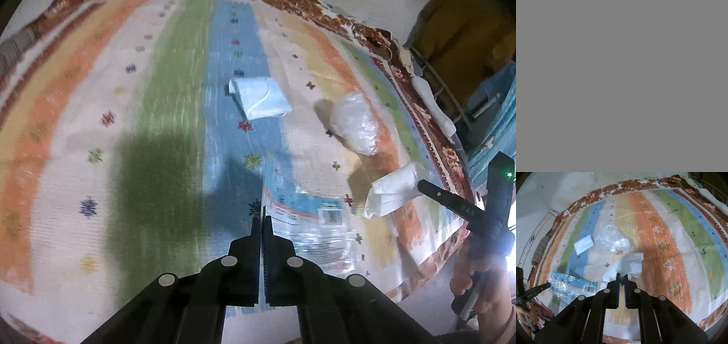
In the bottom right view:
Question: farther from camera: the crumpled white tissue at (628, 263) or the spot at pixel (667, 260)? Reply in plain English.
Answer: In terms of distance to the camera, between the crumpled white tissue at (628, 263) and the spot at pixel (667, 260) the larger belongs to the spot at pixel (667, 260).

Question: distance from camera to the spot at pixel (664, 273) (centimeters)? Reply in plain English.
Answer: The estimated depth of the spot at pixel (664, 273) from the camera is 18.6 cm.

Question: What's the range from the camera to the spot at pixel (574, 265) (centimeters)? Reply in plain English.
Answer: The distance between the lens and the spot at pixel (574, 265) is 29.9 cm.

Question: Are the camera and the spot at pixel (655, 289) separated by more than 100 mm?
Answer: yes

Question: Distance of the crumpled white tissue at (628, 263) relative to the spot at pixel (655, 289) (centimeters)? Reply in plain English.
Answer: A straight line from the spot at pixel (655, 289) to the crumpled white tissue at (628, 263) would be 11.0 cm long.

